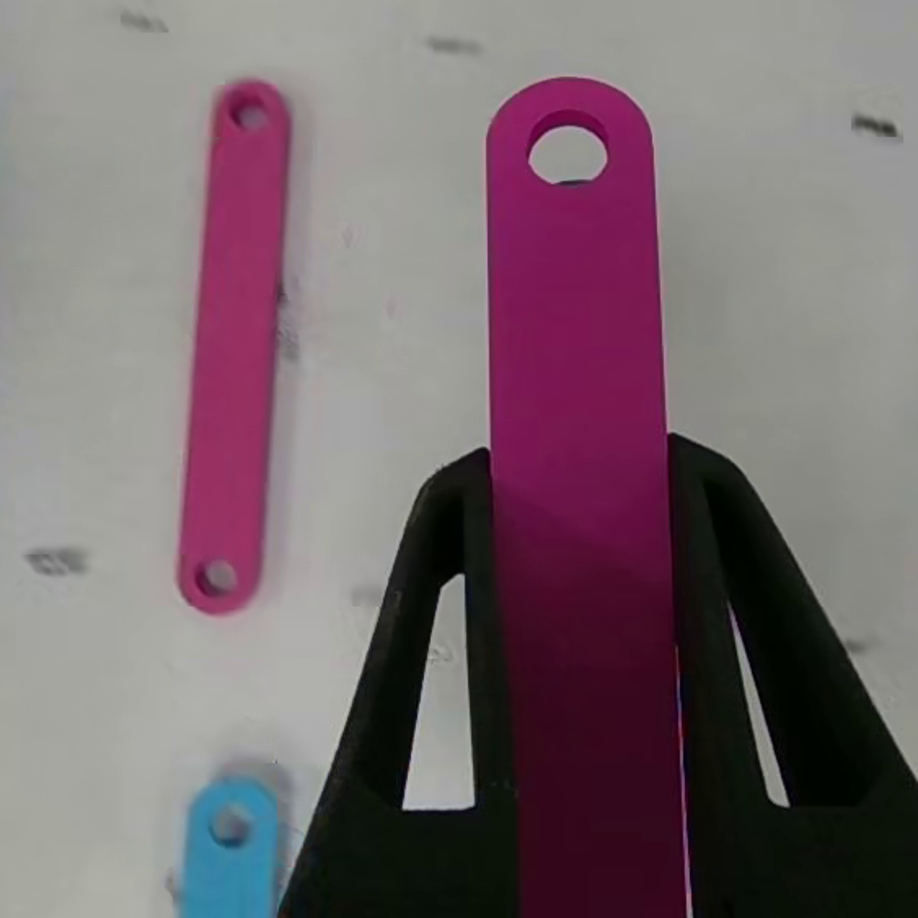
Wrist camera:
Sanity check: how long is the pink bar at pixel 250,113 really? Report lengths in inches. No need to be exact. Digits only.
5

Along the viewing direction, how far away is the pink bar at pixel 250,113? Report lengths in inches. No need to be exact. Digits only.
10

Can the hand, opened 1.2 inches, get around the pink bar at pixel 250,113? (yes/no)
yes

